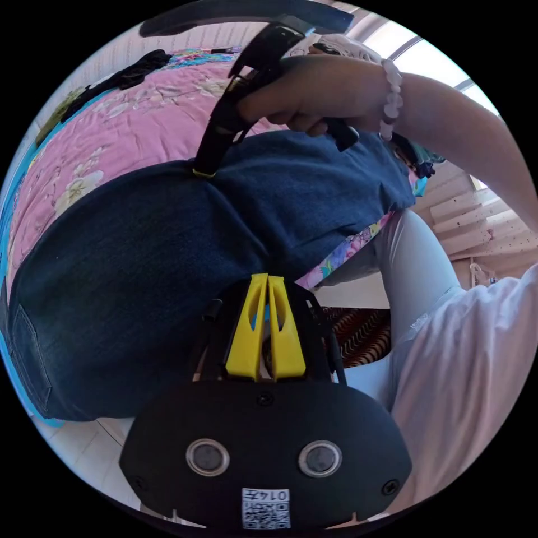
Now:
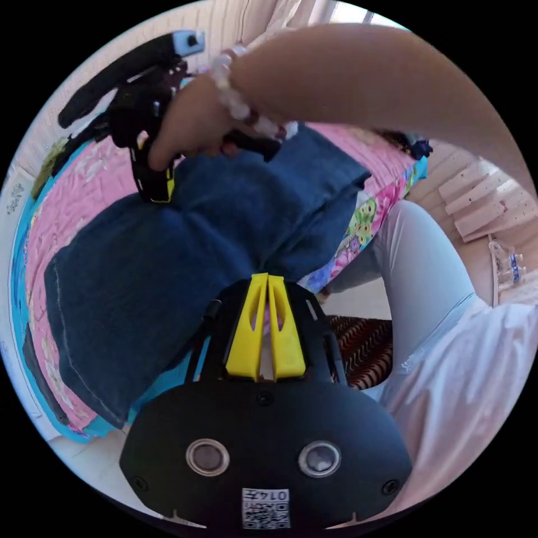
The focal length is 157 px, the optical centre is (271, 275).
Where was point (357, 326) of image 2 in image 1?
[351, 315]
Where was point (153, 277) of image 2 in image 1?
[207, 211]
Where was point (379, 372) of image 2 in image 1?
[379, 351]
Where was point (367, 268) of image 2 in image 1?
[365, 263]
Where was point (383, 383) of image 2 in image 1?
[387, 358]
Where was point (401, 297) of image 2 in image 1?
[399, 287]
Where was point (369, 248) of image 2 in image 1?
[369, 245]
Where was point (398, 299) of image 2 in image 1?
[396, 289]
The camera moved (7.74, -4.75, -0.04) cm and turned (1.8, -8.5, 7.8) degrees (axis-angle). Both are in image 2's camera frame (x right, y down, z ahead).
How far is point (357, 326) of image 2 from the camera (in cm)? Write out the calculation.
In image 1: (351, 315)
Lens distortion: too large to triangulate
Estimated depth ≈ 39.3 cm
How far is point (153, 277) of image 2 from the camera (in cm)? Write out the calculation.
In image 1: (207, 211)
Lens distortion: too large to triangulate
Estimated depth ≈ 13.6 cm
